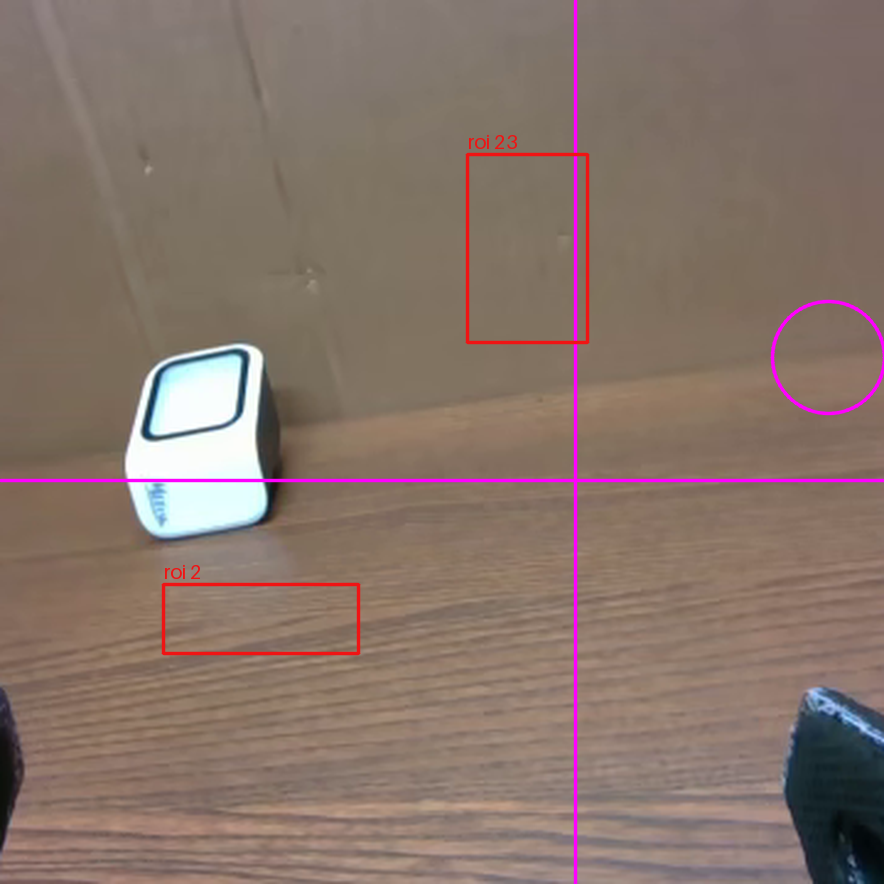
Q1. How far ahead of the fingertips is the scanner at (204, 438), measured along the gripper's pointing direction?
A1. roughly 0.40 m

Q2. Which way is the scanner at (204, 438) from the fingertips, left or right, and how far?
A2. 0.13 m left

